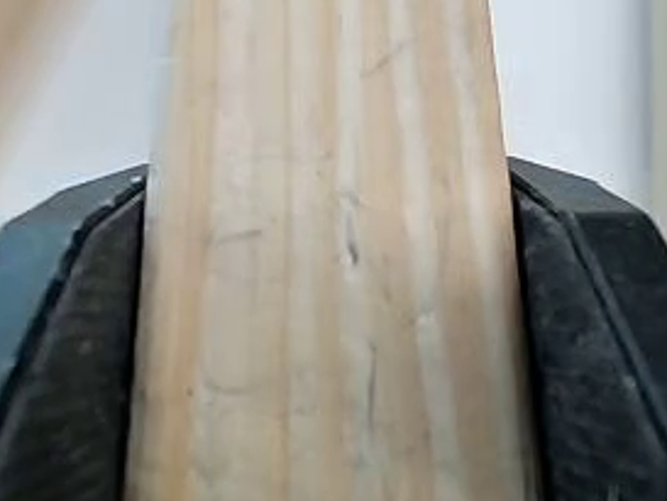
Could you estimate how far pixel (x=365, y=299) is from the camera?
8.0 cm

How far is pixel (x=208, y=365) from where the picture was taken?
7.9 cm

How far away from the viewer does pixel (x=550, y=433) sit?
7.6 cm

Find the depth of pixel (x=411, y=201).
8.3 cm

